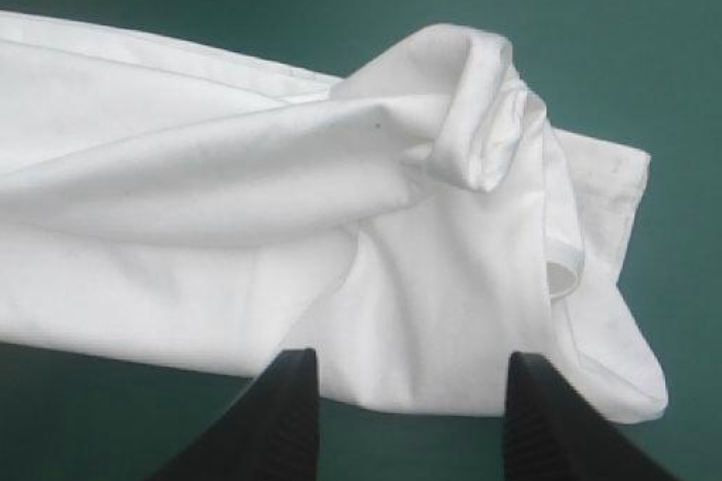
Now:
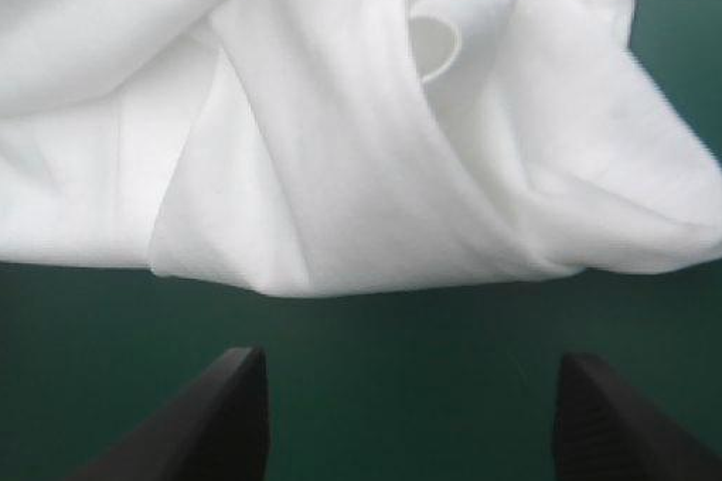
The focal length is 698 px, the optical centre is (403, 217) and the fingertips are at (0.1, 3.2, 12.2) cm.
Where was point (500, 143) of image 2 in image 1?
[564, 333]
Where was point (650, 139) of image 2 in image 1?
[626, 343]
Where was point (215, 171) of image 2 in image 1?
[348, 318]
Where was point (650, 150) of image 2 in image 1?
[626, 350]
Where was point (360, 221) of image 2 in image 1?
[476, 368]
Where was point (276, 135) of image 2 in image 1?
[420, 305]
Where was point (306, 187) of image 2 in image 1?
[438, 341]
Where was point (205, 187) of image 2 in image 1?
[339, 327]
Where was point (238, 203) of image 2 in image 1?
[360, 341]
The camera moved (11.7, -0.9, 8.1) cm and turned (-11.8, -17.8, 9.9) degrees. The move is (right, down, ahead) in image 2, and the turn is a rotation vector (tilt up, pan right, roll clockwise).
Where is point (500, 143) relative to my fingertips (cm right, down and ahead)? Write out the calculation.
Same point in image 1: (564, 333)
Lens distortion: small
Corrected for the turn = (564, 333) rotated by (11.8, 17.8, -9.9) degrees = (823, 140)
Parallax in x = 823 - 500 = 323 px
Pixels from centre = 823 - 403 = 420 px
Depth = (focal length * move right - pixels from centre * move ahead) / parallax = (698 * 11.7 - 420 * 8.1) / 323 = (8166.6 - 3402) / 323 = 4764.6 / 323 = 14.8 cm
Right of the camera = (x - centre x) * depth / focal length = (500 - 403) * 14.8 / 698 = 2.1 cm
Down from the camera = (y - centre y) * depth / focal length = (143 - 217) * 14.8 / 698 = -1.6 cm
Offset = (right, down, depth) - fingertips = (2.1, -1.6, 14.8) - (0.1, 3.2, 12.2) = (2.0, -4.8, 2.6) cm
Is that point where the fingertips would close? no
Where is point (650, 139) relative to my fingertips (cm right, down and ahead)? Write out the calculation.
Same point in image 1: (626, 343)
Lens distortion: small
Corrected for the turn = (626, 343) rotated by (11.8, 17.8, -9.9) degrees = (906, 139)
Parallax in x = 906 - 650 = 256 px
Pixels from centre = 906 - 403 = 503 px
Depth = (focal length * move right - pixels from centre * move ahead) / parallax = (698 * 11.7 - 503 * 8.1) / 256 = (8166.6 - 4074.3) / 256 = 4092.3 / 256 = 16.0 cm
Right of the camera = (x - centre x) * depth / focal length = (650 - 403) * 16.0 / 698 = 5.7 cm
Down from the camera = (y - centre y) * depth / focal length = (139 - 217) * 16.0 / 698 = -1.8 cm
Offset = (right, down, depth) - fingertips = (5.7, -1.8, 16.0) - (0.1, 3.2, 12.2) = (5.6, -5.0, 3.8) cm
Is that point where the fingertips would close? no
